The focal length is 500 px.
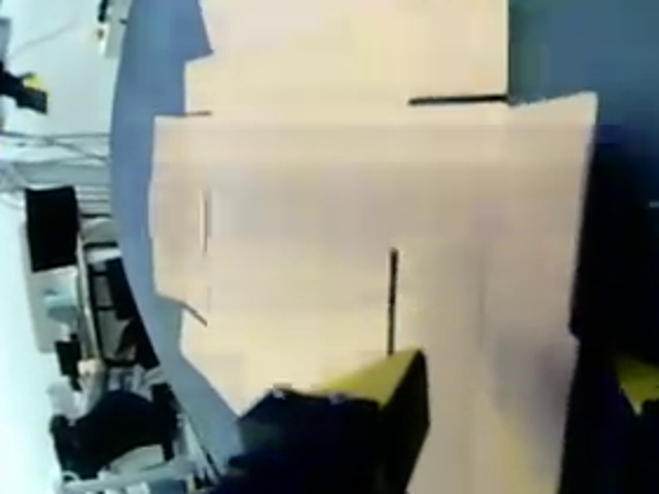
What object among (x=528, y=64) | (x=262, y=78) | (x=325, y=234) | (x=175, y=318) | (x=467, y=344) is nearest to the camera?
(x=528, y=64)

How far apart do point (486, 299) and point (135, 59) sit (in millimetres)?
620

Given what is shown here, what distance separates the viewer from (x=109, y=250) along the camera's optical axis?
8.619 feet

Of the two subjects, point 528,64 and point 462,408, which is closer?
point 528,64

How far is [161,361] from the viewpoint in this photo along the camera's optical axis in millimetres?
512

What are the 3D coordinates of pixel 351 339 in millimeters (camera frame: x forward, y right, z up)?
(188, 7, -35)

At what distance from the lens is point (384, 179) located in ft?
0.538

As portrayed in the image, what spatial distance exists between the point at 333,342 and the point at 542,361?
0.103m

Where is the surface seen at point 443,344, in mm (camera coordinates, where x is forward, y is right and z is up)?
(146, 33, -30)

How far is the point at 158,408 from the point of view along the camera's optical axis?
2797 millimetres

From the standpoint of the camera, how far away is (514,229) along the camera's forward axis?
0.118 metres

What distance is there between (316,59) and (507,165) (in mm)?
111

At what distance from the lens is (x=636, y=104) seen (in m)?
0.091

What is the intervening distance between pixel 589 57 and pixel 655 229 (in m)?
0.045

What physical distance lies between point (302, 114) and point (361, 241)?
67 millimetres

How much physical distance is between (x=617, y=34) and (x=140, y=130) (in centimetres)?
54.0

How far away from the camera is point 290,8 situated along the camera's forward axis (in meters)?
0.219

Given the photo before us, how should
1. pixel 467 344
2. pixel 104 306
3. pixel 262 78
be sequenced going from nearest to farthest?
pixel 467 344 < pixel 262 78 < pixel 104 306

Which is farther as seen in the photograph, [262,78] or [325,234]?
[262,78]

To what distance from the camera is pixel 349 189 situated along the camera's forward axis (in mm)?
181

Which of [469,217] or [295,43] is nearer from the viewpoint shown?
[469,217]

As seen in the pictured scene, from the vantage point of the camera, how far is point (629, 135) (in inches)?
3.68

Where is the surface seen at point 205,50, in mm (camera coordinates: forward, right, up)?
(335, -98, 135)
